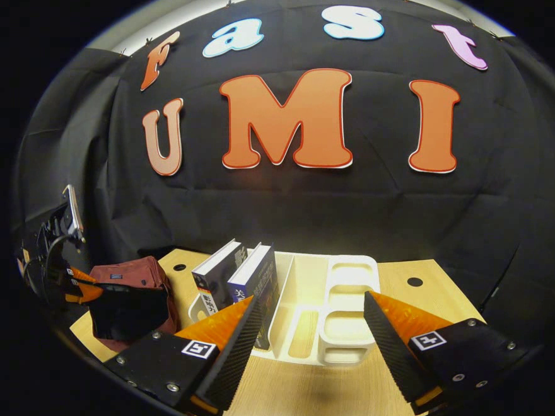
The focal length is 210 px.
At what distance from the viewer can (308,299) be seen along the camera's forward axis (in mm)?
473

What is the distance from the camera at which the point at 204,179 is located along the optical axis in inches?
24.16

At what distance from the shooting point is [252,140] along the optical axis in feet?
1.666

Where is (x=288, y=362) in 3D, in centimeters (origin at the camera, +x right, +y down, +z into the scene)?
(0.8, 35.8, 30.0)

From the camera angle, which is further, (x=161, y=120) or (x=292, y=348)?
(x=161, y=120)

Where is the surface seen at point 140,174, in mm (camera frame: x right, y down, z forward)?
(-556, -151, 671)

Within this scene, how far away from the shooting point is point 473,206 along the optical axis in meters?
0.414

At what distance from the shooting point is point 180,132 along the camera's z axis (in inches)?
22.14

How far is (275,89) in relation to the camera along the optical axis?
43.4 centimetres

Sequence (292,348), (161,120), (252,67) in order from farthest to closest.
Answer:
(161,120) > (252,67) > (292,348)

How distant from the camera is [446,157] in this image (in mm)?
380

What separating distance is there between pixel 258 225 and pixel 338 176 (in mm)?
303

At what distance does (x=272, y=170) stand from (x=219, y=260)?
0.303 metres

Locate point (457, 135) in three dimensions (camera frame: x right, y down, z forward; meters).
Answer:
(0.471, -0.228, 0.346)

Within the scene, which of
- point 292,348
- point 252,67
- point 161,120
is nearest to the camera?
point 292,348

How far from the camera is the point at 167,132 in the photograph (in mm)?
575

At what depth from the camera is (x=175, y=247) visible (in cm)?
83.7

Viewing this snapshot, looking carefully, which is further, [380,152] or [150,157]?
[150,157]

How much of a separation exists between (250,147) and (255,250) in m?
0.306

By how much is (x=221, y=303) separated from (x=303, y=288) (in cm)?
22.3

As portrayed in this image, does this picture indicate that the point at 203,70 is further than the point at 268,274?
Yes

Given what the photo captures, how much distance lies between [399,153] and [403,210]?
0.189 m

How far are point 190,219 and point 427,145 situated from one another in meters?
0.800
